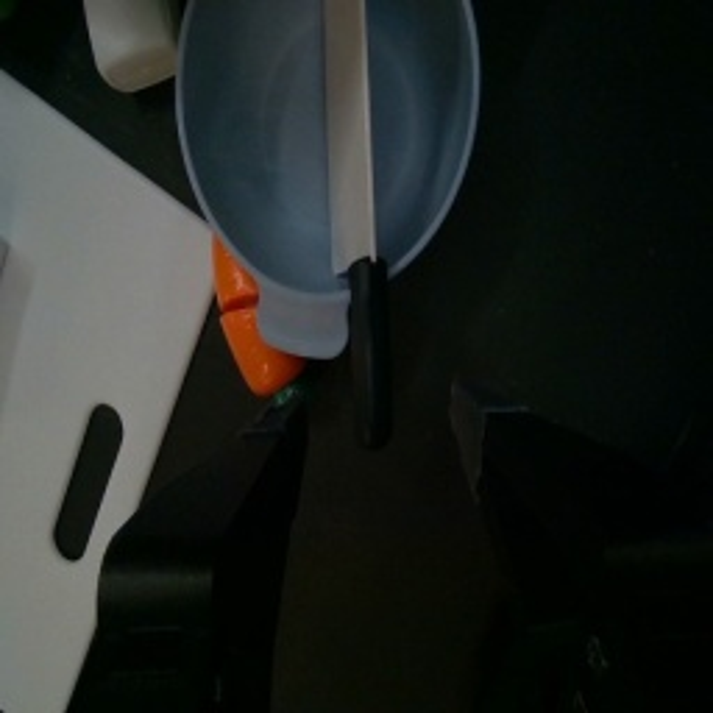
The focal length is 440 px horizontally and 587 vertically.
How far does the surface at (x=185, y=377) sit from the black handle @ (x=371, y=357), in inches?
5.1 inches

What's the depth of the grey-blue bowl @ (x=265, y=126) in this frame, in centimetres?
21.6 centimetres

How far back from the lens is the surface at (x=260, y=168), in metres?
0.215 metres

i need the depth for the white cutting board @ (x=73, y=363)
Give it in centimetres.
24.7 centimetres

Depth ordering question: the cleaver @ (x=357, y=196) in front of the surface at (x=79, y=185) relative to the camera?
yes

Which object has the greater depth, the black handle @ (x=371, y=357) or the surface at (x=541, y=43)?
the surface at (x=541, y=43)

